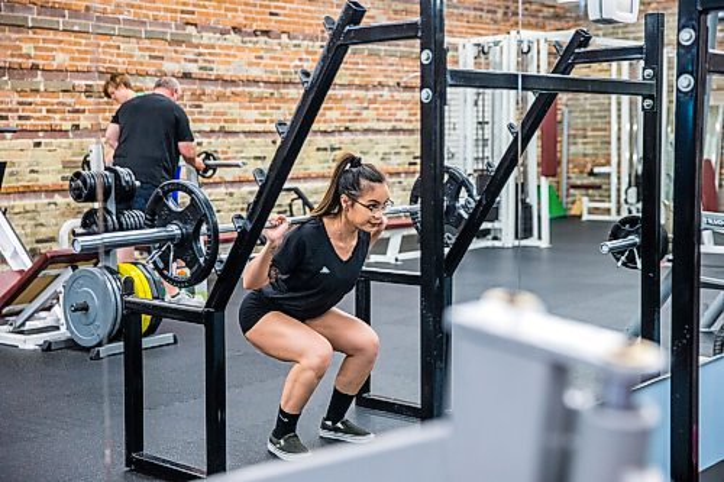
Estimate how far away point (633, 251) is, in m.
3.658
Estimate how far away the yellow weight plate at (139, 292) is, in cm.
477.7
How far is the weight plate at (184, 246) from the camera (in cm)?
313.7
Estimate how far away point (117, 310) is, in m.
4.738
